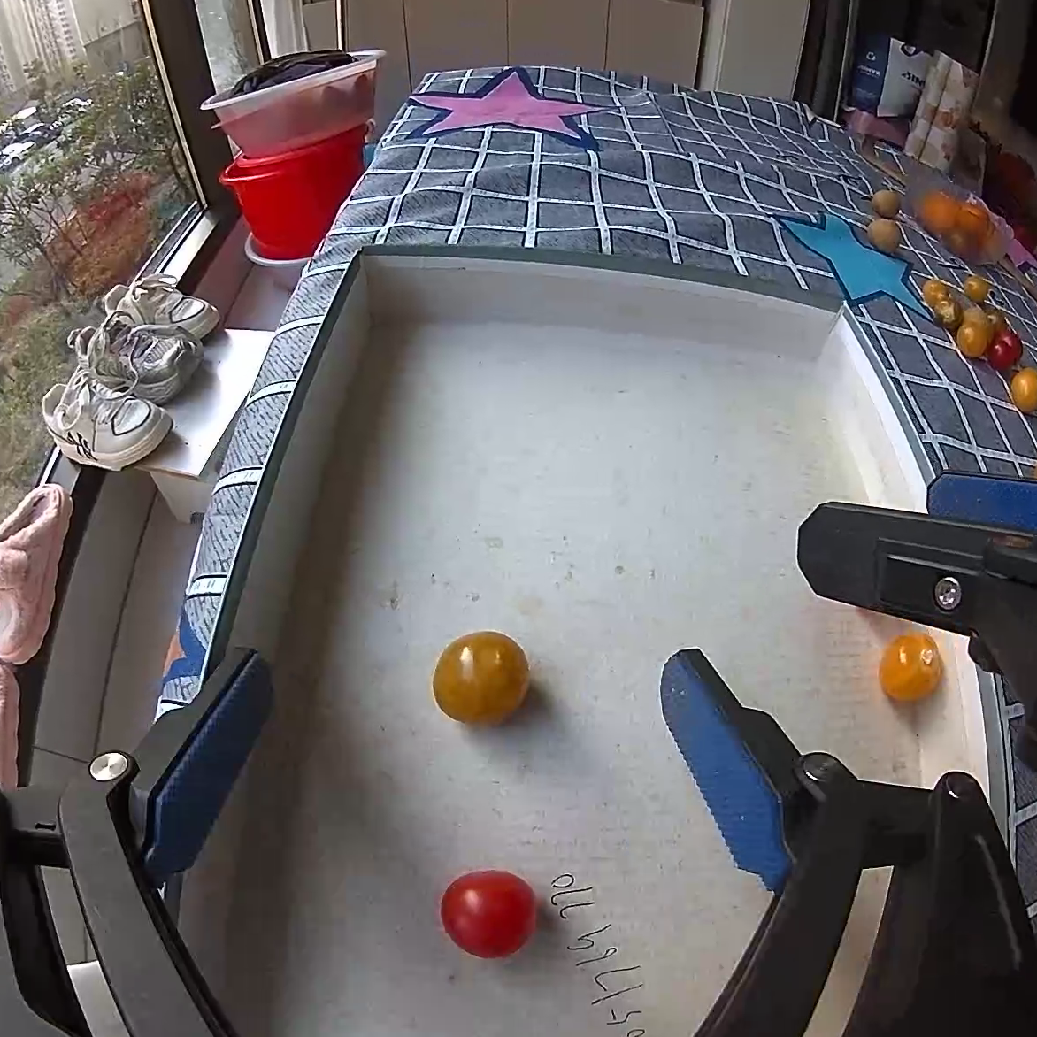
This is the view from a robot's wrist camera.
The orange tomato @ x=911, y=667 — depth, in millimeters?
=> approximately 115 millimeters
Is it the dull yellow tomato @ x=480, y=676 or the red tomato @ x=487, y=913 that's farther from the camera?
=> the dull yellow tomato
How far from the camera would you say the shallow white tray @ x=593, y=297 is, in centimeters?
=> approximately 20.4 centimeters
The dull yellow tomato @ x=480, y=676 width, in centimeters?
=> approximately 2.3 centimeters
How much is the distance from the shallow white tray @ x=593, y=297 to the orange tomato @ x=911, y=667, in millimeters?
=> approximately 177 millimeters
